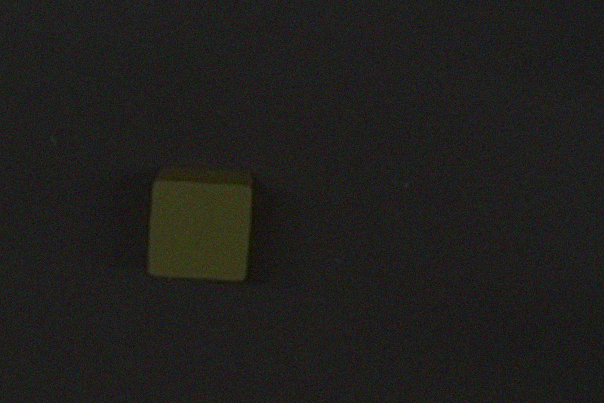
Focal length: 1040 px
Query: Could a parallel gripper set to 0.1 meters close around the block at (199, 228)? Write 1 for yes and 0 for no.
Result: 1
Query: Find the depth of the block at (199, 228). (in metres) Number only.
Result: 0.513
